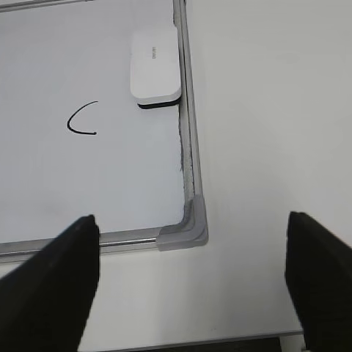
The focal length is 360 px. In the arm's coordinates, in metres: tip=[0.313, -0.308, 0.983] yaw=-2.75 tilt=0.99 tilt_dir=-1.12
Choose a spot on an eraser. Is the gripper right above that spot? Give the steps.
Eraser: pixel (154, 66)
Going straight down, the gripper lands at: (207, 326)
Offset right in the image ~ -0.054 m
Offset up in the image ~ 0.291 m
Image right, in the arm's axes = (cos(yaw), sin(yaw)) = (cos(-2.75), sin(-2.75)) = (-0.924, -0.382)
Image up, in the arm's axes = (-sin(yaw), cos(yaw)) = (0.382, -0.924)
Move = offset right * image right + offset up * image up = -0.054 * (-0.924, -0.382) + 0.291 * (0.382, -0.924) = (0.161, -0.248) m
Target = tip + move = (0.313, -0.308) + (0.161, -0.248) = (0.474, -0.556) m
Length of the move = sqrt(0.161**2 + (-0.248)**2) = 0.296 m
Lined up (within 0.02 m)? 0.296 >= 0.02, so no
